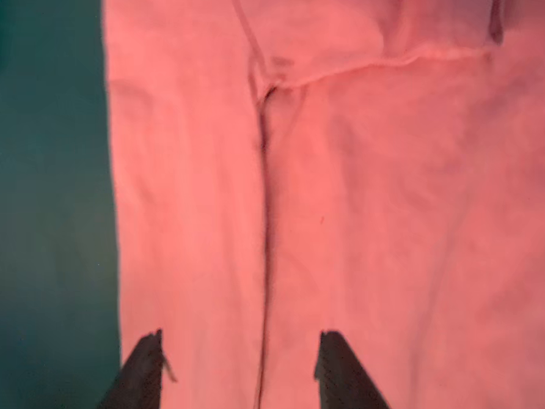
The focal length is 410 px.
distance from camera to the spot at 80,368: 11.9 in
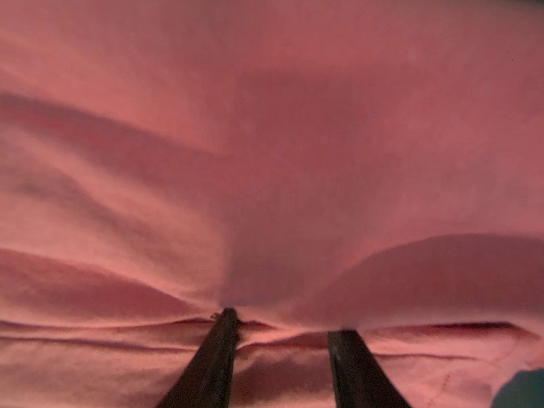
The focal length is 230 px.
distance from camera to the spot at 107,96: 2.7 in
